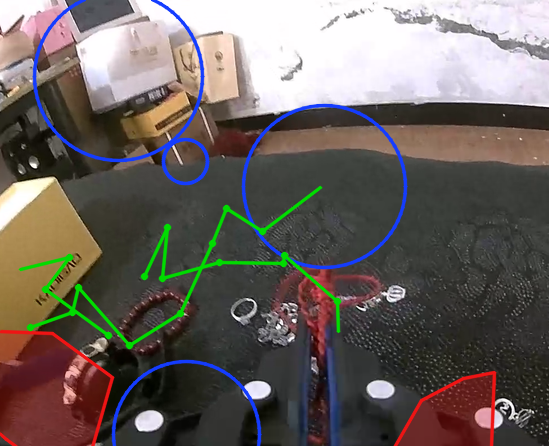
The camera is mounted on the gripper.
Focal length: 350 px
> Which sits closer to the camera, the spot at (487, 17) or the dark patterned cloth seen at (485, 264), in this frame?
The dark patterned cloth seen at (485, 264).
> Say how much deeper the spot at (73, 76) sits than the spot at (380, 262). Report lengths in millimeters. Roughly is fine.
Around 1054 mm.
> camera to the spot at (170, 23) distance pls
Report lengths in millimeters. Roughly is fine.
Around 1607 mm.
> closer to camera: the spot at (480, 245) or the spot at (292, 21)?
The spot at (480, 245).
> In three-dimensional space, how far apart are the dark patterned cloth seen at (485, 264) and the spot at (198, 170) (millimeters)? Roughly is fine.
Around 383 mm.
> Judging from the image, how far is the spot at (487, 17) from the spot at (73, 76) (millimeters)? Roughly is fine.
Around 1742 mm.
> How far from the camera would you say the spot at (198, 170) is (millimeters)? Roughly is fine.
Around 474 mm.
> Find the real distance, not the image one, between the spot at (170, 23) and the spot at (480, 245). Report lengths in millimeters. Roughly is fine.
Around 1921 mm.
